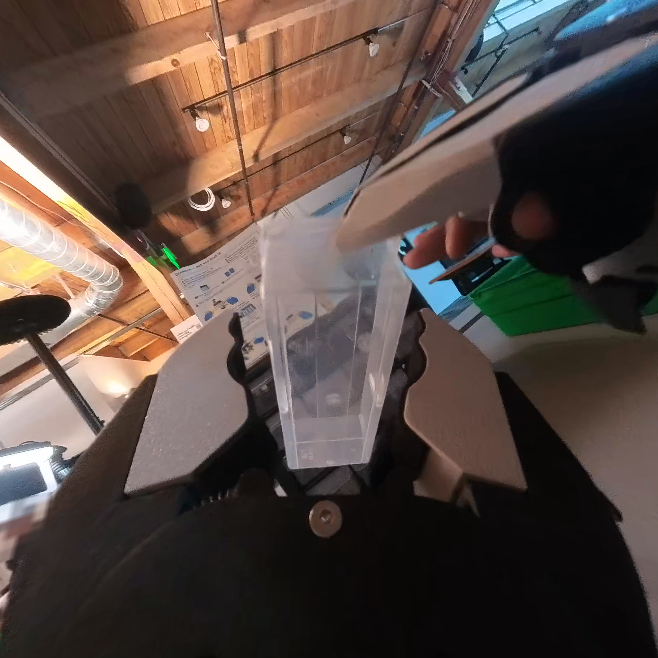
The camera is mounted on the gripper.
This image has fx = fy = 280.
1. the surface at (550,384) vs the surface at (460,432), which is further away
The surface at (550,384) is more distant.
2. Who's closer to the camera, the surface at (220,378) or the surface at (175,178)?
The surface at (220,378) is nearer the lens.
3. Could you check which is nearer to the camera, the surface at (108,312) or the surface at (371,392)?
Should be the surface at (371,392).
